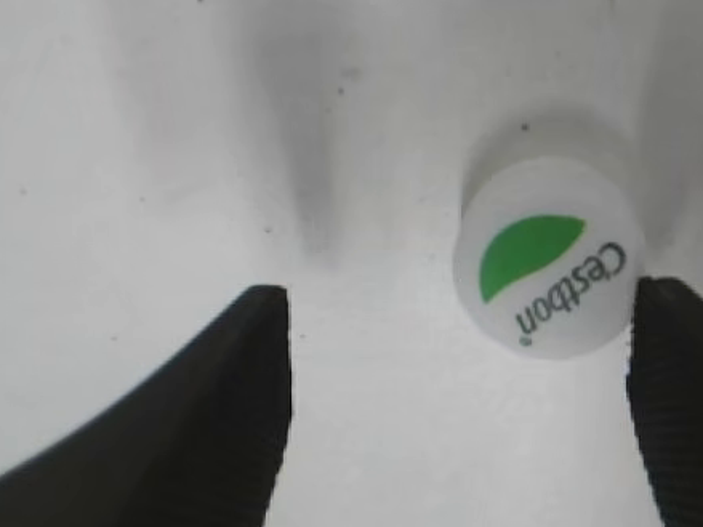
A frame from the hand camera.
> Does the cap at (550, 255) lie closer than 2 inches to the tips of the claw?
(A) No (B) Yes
B
